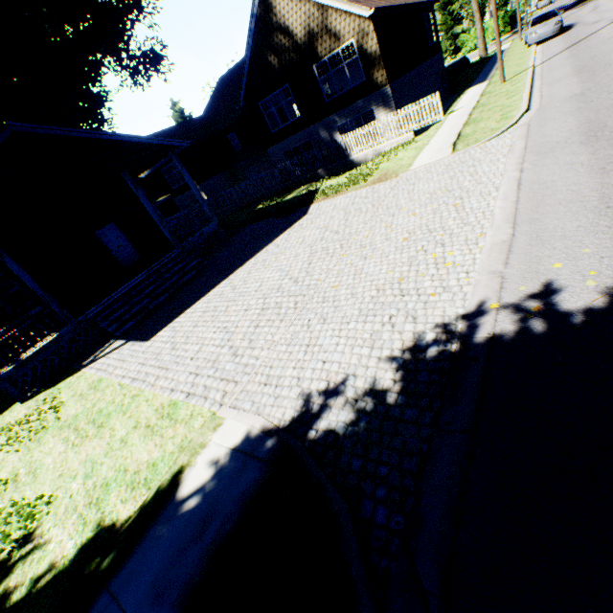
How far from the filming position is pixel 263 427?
411cm

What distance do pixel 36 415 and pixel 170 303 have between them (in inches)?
189

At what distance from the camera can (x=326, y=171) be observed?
66.4 feet

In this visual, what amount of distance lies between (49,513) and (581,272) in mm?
8494

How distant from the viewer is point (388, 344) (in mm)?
4402

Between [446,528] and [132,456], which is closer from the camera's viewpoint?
[446,528]

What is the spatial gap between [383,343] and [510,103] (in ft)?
42.8

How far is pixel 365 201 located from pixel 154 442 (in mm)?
9156

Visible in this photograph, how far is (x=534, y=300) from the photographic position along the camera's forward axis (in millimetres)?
3902

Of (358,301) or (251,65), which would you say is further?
(251,65)

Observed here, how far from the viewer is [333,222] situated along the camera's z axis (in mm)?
10172

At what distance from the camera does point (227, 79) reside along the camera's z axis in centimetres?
3170

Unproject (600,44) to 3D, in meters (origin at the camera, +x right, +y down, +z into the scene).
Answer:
(13.02, -11.62, 13.59)

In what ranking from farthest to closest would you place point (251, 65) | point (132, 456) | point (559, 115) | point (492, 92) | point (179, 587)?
point (251, 65) → point (492, 92) → point (559, 115) → point (132, 456) → point (179, 587)

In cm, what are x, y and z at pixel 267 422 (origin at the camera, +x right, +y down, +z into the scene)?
(-53, 158, 415)

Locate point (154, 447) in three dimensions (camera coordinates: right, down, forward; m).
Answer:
(-2.46, 2.29, 4.97)

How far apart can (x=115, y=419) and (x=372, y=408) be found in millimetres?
5490

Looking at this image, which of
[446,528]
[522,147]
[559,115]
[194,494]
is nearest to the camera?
[446,528]

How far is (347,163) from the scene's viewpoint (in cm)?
1920

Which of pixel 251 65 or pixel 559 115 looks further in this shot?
pixel 251 65

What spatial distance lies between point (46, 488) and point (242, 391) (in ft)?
13.1

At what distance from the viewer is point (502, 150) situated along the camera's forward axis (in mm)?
8469

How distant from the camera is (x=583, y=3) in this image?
101ft
